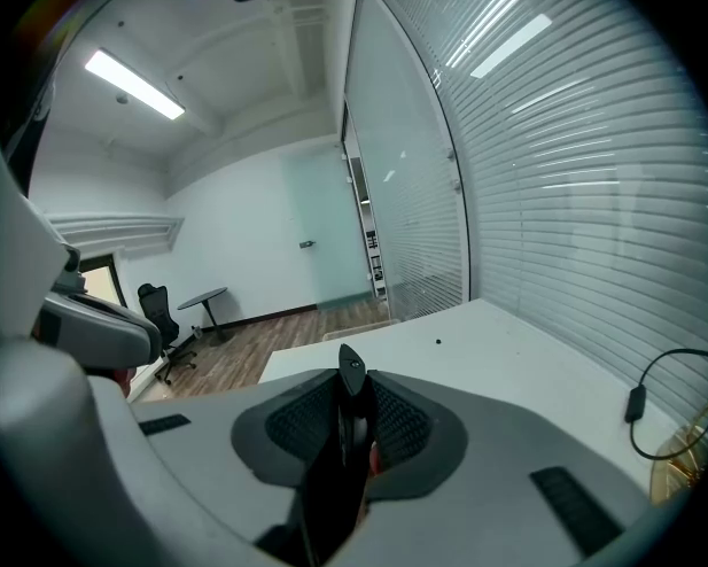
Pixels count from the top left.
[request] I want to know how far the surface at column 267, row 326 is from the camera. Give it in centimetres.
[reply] 247.9 cm.
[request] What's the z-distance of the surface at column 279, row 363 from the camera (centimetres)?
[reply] Its depth is about 37.9 cm.
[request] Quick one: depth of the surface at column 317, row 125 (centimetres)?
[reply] The camera is 201.2 cm from the surface at column 317, row 125.
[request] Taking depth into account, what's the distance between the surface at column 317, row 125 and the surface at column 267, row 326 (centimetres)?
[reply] Somewhere around 311.5 cm.
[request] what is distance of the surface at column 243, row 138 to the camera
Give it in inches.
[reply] I'd estimate 76.8 in.
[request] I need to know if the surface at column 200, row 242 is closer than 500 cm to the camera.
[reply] Yep
